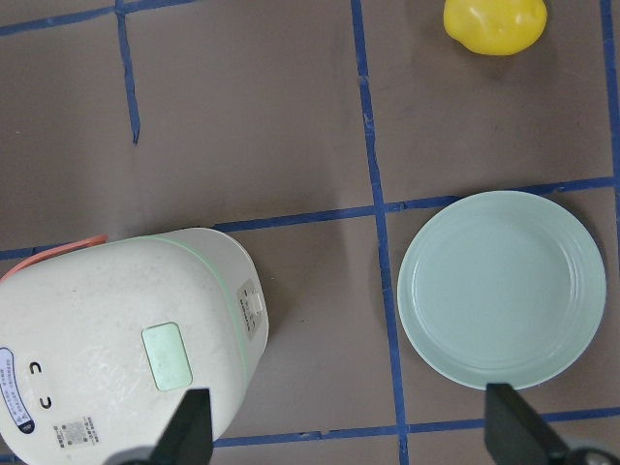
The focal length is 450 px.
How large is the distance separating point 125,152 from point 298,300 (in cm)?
24.6

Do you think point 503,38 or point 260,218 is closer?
point 503,38

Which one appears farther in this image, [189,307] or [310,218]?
[310,218]

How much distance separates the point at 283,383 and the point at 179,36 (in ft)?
1.27

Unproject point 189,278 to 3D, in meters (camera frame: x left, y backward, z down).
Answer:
(0.086, -0.306, 0.034)

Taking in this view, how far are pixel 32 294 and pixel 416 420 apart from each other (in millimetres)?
388

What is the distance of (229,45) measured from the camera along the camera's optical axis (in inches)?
18.26

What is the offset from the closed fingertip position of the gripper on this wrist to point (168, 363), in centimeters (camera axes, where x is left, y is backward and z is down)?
(11.1, -14.3, 3.1)

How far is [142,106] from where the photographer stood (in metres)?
0.48

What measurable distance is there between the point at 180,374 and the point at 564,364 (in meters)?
0.37

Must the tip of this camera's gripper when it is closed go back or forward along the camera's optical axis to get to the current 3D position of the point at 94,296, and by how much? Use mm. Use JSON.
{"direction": "forward", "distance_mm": 143}

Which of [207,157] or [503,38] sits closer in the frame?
[503,38]

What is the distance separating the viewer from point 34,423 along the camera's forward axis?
0.31 meters

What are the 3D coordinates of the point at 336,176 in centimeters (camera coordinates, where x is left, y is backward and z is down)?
(-2.2, -46.7, -5.5)

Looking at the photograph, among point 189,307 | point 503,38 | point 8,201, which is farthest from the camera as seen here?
point 8,201

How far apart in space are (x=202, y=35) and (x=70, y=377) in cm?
34.6

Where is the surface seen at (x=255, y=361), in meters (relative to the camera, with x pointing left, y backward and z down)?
(0.050, -0.371, 0.110)

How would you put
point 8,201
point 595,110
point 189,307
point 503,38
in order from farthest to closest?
point 8,201 > point 595,110 > point 503,38 > point 189,307

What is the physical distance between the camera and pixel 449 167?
0.46m

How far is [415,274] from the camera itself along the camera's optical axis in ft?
1.49

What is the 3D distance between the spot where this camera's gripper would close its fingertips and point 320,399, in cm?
35.5

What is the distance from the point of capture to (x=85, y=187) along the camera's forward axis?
1.604 ft

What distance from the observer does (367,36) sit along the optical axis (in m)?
0.45

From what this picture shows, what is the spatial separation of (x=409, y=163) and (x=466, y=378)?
229 mm

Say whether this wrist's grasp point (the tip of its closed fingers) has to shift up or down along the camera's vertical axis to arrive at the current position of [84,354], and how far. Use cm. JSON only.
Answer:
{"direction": "down", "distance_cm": 2.5}

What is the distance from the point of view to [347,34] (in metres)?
0.45

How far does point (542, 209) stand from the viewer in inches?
17.31
